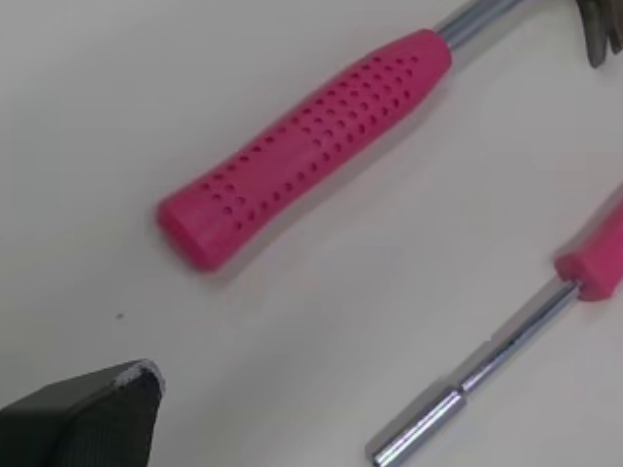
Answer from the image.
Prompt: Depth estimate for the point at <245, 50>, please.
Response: ~23.7 cm.

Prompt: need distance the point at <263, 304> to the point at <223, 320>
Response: ~1.2 cm.

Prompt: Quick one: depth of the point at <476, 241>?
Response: ~24.3 cm.

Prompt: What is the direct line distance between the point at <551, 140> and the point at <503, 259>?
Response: ~4.5 cm.

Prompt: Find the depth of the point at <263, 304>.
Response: ~22.4 cm.

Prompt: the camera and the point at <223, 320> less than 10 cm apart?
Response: No.

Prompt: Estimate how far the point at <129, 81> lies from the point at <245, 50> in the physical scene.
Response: ~3.5 cm.

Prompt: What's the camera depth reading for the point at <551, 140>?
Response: ~25.6 cm.

